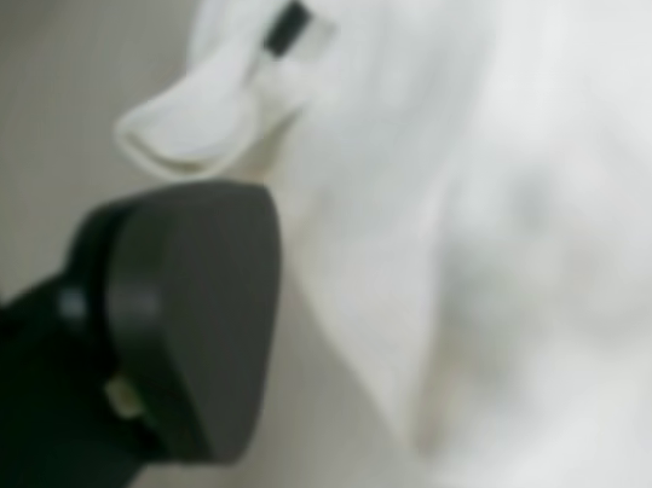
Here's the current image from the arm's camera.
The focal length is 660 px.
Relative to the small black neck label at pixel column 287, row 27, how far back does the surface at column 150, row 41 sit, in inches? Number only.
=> 2.7
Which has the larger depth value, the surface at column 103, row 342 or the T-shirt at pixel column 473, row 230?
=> T-shirt at pixel column 473, row 230
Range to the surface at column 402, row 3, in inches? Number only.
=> 12.4
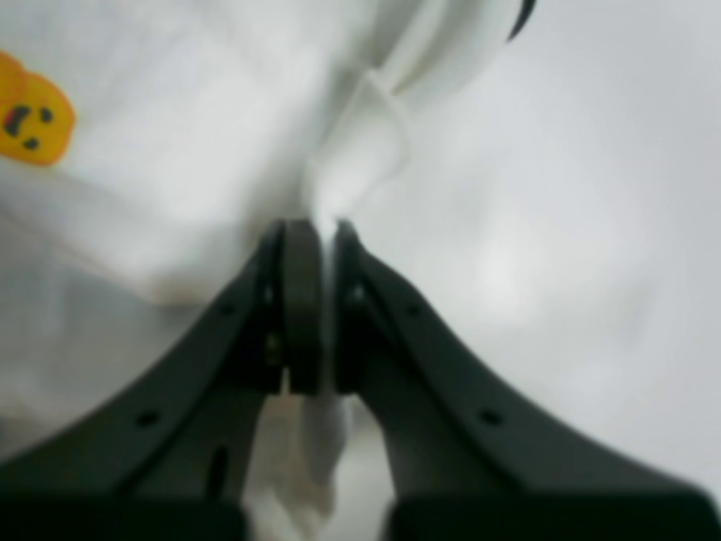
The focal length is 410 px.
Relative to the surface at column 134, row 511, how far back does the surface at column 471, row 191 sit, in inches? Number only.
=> 5.6
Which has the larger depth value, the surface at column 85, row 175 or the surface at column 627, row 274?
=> surface at column 627, row 274
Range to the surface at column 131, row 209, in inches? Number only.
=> 5.5
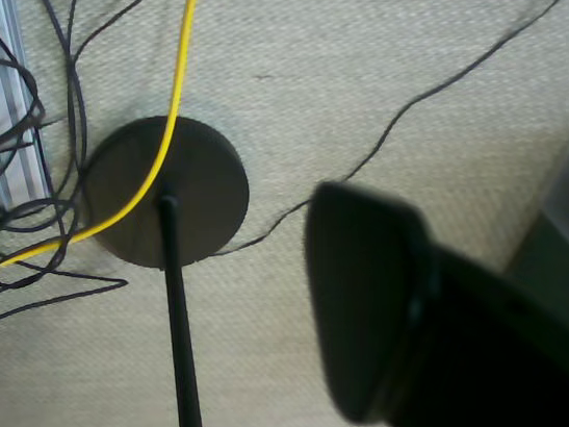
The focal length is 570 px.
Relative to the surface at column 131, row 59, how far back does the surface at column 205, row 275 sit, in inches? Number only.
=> 8.7
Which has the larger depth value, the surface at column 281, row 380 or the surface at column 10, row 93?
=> surface at column 281, row 380
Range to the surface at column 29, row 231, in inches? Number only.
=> 27.6
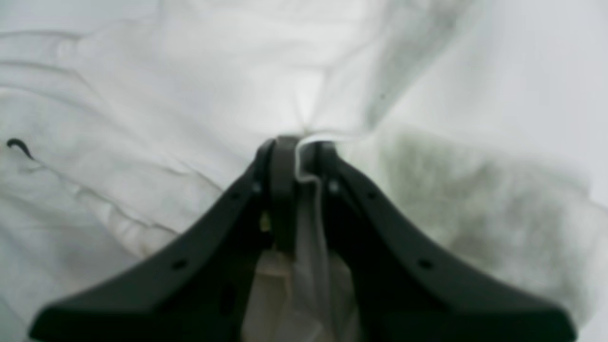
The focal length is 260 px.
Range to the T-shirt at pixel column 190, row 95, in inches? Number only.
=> 5.0
